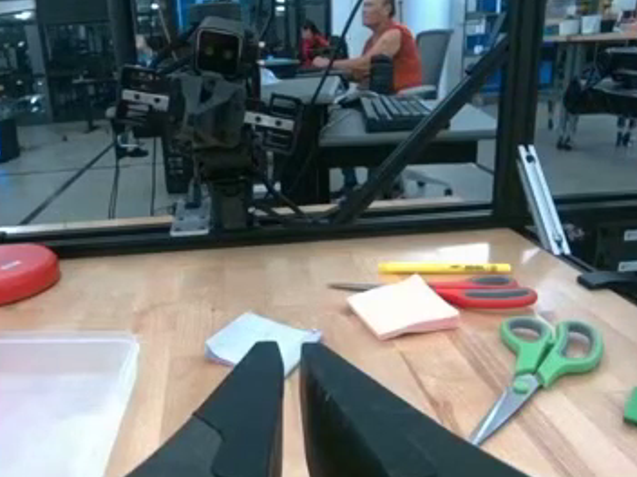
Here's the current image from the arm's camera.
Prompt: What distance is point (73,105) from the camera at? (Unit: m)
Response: 5.369 metres.

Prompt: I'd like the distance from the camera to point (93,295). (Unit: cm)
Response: 60.7 centimetres.

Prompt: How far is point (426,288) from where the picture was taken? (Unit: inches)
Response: 22.4 inches.

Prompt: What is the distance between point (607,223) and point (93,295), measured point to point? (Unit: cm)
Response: 65.3 centimetres.

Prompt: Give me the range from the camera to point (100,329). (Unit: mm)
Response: 529 millimetres.

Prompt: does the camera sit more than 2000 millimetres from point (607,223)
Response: Nope.

